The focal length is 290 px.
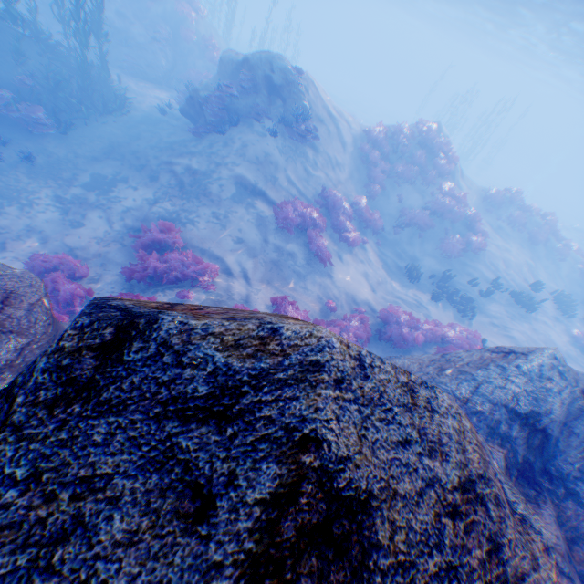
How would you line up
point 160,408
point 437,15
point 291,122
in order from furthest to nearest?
point 437,15 → point 291,122 → point 160,408

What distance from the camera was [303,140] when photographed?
13.3 metres

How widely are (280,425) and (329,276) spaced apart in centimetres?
1060

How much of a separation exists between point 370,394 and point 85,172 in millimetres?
14129

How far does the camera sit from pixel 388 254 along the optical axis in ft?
51.4

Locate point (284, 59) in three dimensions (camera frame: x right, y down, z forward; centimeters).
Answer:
(-35, -1055, 1327)

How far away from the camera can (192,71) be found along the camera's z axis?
19.6 metres

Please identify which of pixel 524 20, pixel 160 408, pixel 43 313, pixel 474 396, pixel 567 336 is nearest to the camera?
pixel 160 408

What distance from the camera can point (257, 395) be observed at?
49.6 inches

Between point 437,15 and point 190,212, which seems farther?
point 437,15

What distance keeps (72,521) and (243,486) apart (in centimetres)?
55

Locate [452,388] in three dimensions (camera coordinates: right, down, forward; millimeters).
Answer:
(2978, 1790, 5430)

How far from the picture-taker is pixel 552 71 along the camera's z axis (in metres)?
39.8

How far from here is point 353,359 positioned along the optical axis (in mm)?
1547

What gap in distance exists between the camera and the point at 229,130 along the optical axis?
12.9 meters

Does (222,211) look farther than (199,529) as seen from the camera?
Yes

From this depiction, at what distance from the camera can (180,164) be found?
39.6 feet

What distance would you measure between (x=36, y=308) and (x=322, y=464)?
214 inches

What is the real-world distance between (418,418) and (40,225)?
12.7m

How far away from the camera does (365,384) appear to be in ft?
4.99

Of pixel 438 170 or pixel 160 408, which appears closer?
pixel 160 408

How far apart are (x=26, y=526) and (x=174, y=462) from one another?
17.9 inches

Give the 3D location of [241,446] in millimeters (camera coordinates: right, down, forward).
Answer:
(-197, 602, 1136)
